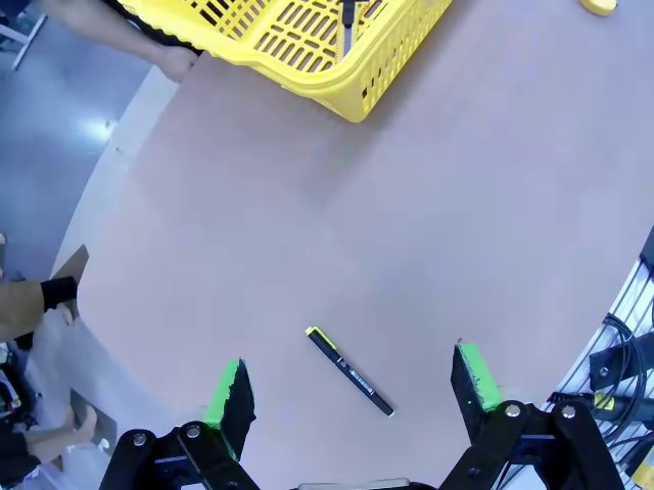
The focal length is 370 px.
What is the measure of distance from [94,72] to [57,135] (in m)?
0.433

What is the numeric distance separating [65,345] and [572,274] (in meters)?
2.186

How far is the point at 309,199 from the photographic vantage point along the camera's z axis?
0.399 m

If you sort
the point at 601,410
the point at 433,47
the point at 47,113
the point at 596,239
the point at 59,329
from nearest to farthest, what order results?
the point at 596,239 < the point at 433,47 < the point at 601,410 < the point at 59,329 < the point at 47,113

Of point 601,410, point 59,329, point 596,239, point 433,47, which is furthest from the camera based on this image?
point 59,329

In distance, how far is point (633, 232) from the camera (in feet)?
1.036

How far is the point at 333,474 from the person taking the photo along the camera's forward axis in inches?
15.50

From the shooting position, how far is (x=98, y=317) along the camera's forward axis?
475mm

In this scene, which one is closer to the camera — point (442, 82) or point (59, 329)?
point (442, 82)

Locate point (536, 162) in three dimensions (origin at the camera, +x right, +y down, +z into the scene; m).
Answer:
(0.225, -0.091, 0.343)

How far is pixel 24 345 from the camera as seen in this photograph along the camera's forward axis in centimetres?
171.5

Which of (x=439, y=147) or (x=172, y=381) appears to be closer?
(x=439, y=147)

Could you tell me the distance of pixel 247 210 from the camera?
16.34 inches

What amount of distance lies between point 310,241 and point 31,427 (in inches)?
105.29

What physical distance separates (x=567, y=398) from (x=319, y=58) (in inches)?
23.07

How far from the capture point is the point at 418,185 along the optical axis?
0.373 meters

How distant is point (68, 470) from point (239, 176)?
8.348 feet

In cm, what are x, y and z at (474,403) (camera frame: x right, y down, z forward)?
(4.8, 5.0, 10.6)

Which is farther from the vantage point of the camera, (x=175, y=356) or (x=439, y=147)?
(x=175, y=356)

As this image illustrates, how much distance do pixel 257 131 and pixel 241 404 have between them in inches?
13.88

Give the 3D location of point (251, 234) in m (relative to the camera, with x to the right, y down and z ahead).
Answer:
(-0.084, -0.016, 0.414)

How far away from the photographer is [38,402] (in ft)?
5.654

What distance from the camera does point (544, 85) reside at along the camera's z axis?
338 mm
